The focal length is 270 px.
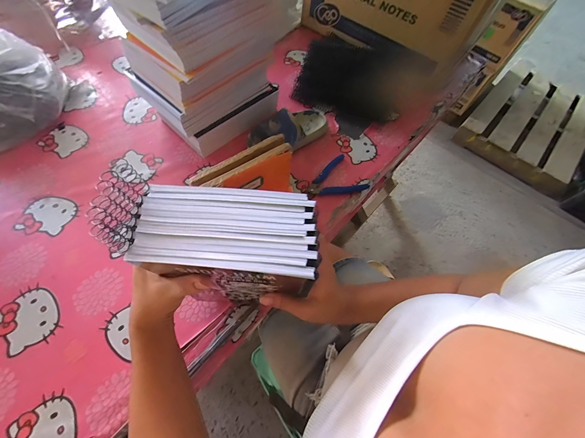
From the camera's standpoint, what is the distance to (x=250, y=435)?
3.298 ft

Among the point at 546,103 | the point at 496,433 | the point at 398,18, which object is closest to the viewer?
the point at 496,433

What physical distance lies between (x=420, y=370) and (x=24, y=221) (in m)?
0.60

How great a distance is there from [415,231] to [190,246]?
1.43m

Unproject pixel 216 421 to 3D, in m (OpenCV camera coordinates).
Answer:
(-0.281, 0.748, 0.994)

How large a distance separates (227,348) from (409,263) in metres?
1.14

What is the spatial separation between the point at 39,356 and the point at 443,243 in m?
1.55

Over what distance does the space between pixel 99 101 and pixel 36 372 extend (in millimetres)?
511

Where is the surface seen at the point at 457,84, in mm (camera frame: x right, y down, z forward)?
(401, -328, 655)

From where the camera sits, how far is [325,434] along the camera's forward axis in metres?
0.22

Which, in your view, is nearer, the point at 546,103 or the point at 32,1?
the point at 32,1

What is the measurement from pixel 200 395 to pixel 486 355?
1.11 meters

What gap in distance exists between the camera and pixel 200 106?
1.443ft

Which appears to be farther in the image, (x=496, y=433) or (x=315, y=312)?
(x=315, y=312)

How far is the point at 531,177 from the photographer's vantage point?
151.8 cm

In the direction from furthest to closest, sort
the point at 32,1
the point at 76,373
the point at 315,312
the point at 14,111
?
the point at 32,1, the point at 14,111, the point at 76,373, the point at 315,312

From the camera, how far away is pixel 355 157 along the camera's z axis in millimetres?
540

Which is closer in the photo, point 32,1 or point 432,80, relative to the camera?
point 432,80

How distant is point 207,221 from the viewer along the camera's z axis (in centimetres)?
22.6

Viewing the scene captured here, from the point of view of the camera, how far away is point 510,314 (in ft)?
0.65

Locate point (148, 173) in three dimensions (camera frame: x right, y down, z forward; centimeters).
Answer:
(-26.5, -8.4, 49.5)

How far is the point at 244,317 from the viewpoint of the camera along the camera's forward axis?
389 millimetres

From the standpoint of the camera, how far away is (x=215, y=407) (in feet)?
3.32
